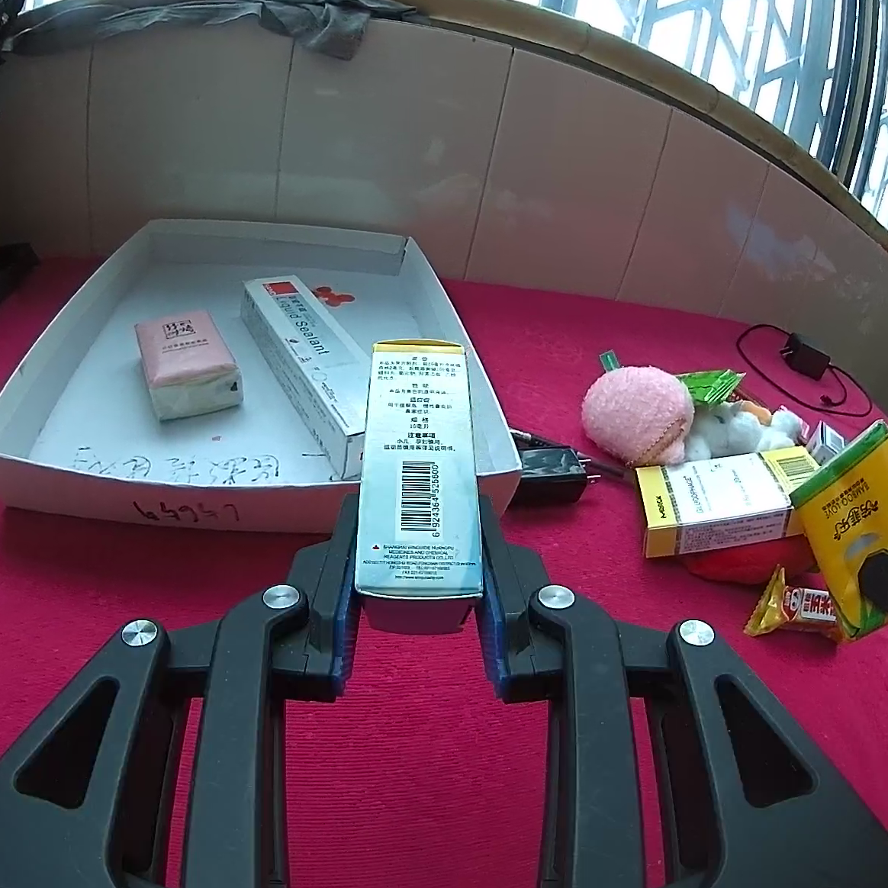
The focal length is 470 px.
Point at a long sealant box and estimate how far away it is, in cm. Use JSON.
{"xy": [306, 366], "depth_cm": 24.3}
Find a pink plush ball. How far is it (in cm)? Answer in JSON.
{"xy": [638, 412], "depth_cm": 25.3}
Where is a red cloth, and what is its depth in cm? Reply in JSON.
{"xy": [64, 587], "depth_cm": 14.4}
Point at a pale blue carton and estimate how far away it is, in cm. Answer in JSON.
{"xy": [420, 465], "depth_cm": 10.0}
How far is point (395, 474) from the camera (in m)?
0.099
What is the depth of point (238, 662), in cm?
6.2
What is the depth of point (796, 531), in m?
0.179
